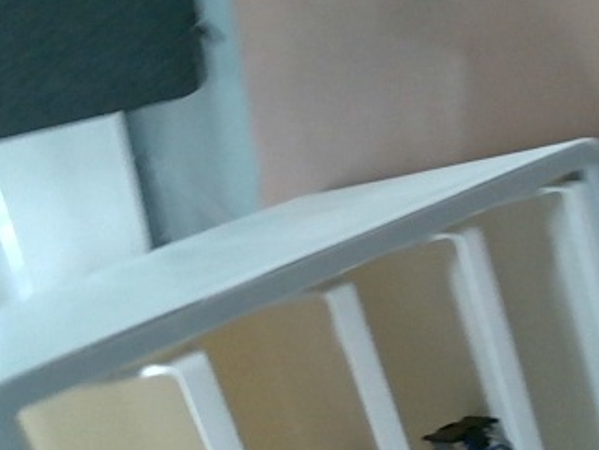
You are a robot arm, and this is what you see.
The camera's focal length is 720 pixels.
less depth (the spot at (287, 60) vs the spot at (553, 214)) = spot at (553, 214)
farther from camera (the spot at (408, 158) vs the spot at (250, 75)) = spot at (250, 75)
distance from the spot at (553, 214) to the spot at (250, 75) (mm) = 437
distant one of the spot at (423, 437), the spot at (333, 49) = spot at (333, 49)
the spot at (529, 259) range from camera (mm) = 354
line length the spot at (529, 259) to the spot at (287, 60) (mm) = 349
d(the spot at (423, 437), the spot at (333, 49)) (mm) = 319
